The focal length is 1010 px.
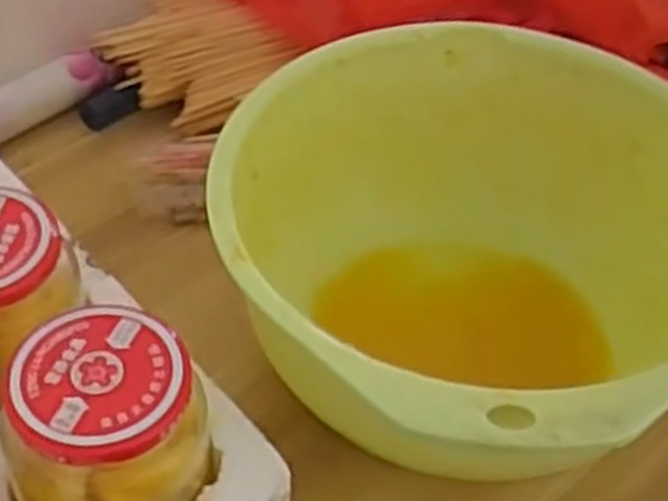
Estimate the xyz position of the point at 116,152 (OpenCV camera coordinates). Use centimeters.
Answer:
(-14.2, -6.4, 65.6)

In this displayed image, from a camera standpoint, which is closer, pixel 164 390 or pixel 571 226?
pixel 164 390

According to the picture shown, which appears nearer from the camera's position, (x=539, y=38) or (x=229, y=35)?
(x=539, y=38)

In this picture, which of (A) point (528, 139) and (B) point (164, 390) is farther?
(A) point (528, 139)

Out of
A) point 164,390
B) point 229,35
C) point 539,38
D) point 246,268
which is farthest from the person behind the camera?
point 229,35

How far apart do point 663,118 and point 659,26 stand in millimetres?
72

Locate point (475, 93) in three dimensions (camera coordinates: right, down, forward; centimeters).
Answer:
(8.0, -8.9, 57.7)

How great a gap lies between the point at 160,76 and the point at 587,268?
0.296 metres

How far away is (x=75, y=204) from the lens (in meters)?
0.628

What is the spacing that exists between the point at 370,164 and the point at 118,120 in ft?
0.640

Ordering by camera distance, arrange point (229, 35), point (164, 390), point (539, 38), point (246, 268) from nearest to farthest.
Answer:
point (164, 390)
point (246, 268)
point (539, 38)
point (229, 35)

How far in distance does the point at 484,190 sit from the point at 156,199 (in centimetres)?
19.9

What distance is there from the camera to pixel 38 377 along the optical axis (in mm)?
380

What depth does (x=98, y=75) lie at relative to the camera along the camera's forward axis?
2.239 ft

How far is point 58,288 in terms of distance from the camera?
455 millimetres

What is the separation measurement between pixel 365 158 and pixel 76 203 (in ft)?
0.615

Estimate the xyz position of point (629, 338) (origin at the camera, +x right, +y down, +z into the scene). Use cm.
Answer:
(16.2, 4.8, 56.9)

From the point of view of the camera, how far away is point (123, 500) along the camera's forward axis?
1.292 feet

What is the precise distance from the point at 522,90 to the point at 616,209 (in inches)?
3.26

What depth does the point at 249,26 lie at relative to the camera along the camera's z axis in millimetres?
688

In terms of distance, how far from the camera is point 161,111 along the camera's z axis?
67.1 cm

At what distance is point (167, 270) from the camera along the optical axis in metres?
0.592

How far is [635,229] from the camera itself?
0.554 meters
